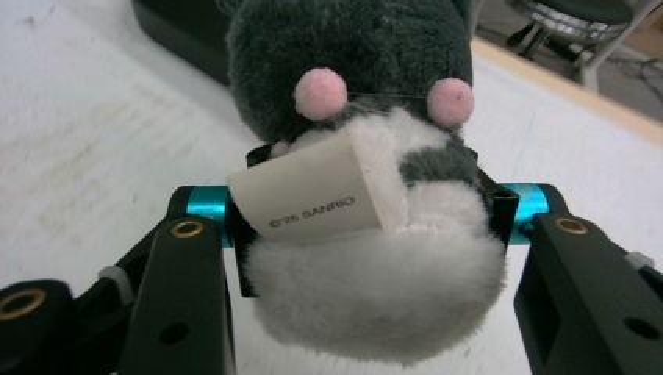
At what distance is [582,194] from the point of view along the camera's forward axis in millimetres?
248

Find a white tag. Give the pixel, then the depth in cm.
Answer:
[313, 200], 7.4 cm

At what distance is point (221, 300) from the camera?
0.056 m

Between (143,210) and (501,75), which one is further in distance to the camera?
(501,75)

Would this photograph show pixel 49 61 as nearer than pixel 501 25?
Yes

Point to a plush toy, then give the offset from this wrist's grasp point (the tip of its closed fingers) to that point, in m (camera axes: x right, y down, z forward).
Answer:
(368,157), offset (0.000, -0.013, -0.035)

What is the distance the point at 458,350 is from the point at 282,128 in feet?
0.478

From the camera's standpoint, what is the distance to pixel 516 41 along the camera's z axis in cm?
85.1

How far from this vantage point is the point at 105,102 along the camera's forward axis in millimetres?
223

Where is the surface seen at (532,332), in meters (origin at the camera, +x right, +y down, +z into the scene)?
(0.043, 0.031, 0.073)

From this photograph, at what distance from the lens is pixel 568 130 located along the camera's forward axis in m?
0.291

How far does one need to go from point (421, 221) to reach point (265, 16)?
0.064 m

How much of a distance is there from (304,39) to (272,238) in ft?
0.163

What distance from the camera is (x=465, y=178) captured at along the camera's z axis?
8.2 cm

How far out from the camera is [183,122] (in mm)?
224

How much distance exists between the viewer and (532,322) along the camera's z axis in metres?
0.073

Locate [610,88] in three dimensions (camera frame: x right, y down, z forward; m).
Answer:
(1.338, -0.473, 1.614)

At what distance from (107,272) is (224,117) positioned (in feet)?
0.574

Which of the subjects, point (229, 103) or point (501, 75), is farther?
point (501, 75)
